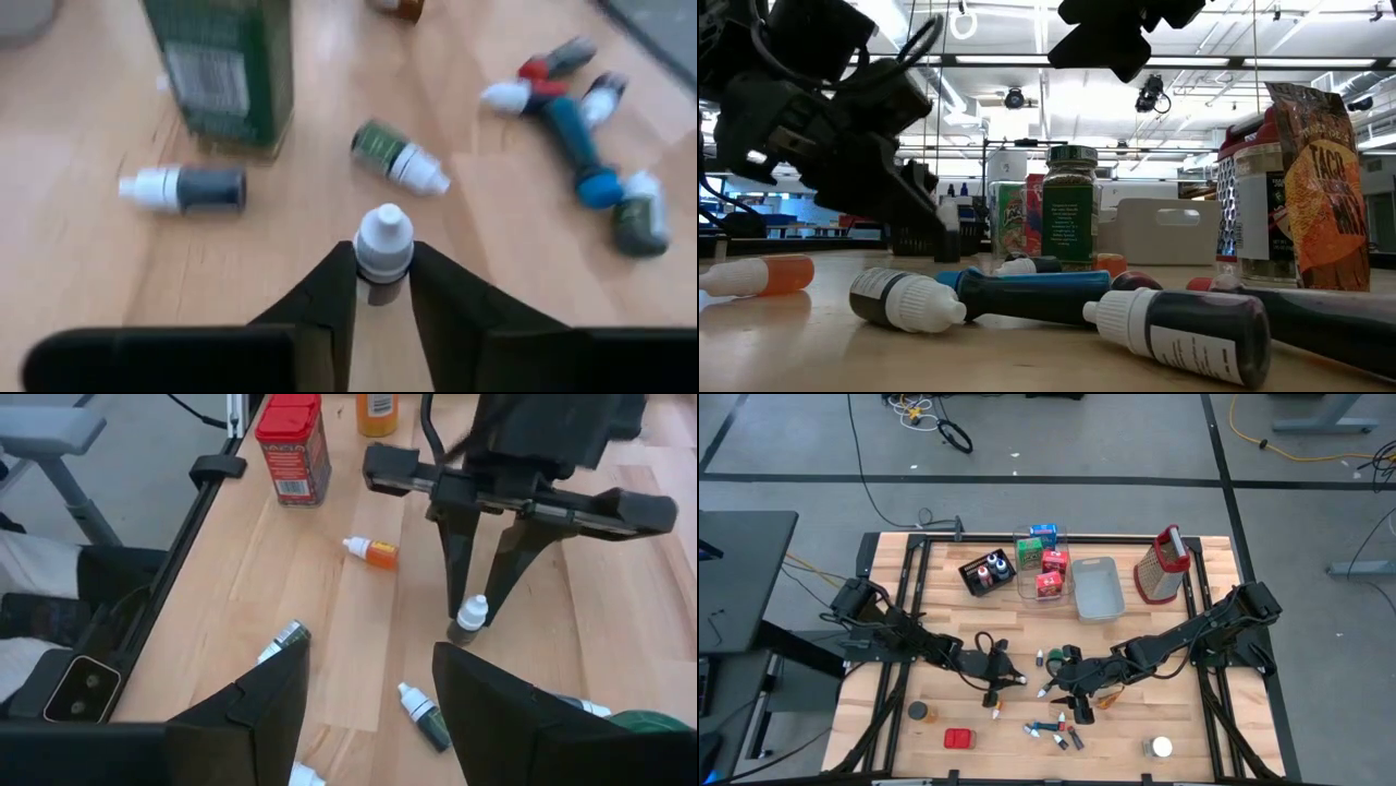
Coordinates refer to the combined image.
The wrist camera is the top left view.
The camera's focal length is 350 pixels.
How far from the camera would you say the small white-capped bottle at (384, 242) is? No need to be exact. About 4 inches.
